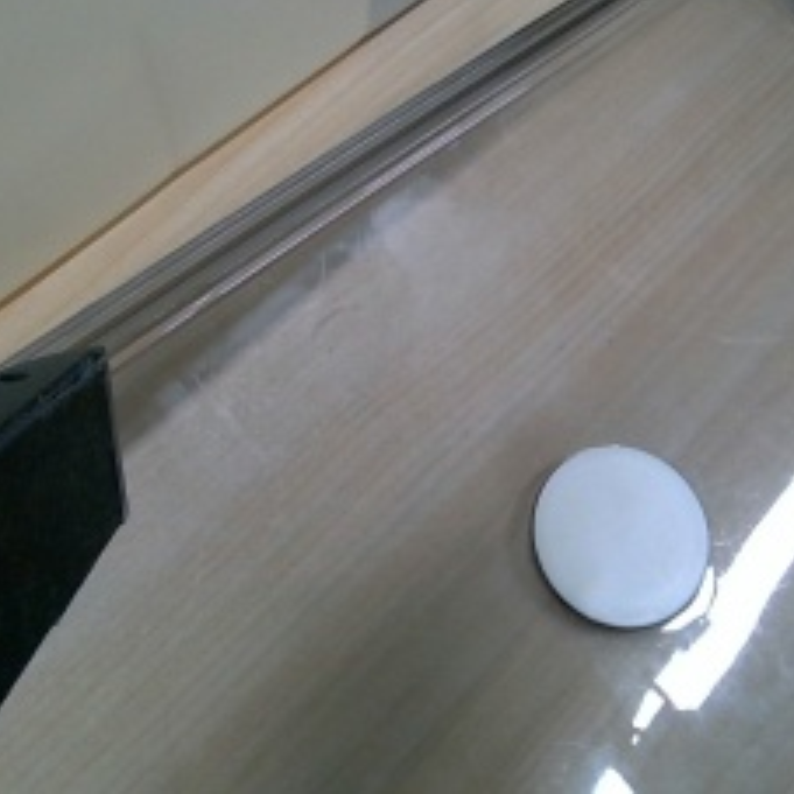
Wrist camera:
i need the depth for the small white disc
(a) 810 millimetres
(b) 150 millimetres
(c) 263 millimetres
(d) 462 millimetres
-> b
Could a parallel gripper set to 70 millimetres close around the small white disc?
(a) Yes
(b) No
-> a
